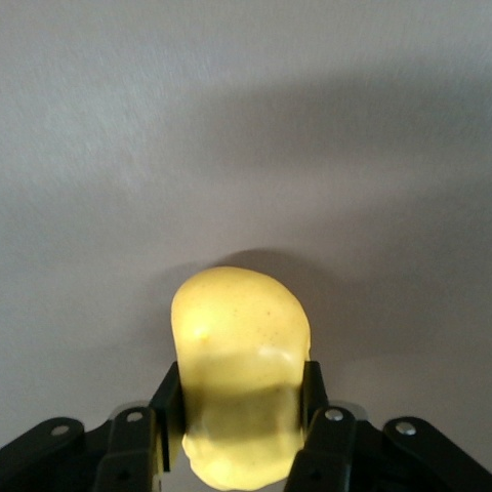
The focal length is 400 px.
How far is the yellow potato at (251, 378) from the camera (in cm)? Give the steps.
Physical span ≈ 4.6 cm
Endpoints: (179, 378), (302, 378)
Span in the image = 302 - 179 = 123 px
Distance from the camera = focal length · physical span / span in the image = 400 · 4.6 / 123 = 15.0 cm
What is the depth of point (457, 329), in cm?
18.3
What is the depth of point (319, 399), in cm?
12.9
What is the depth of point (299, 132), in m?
0.158
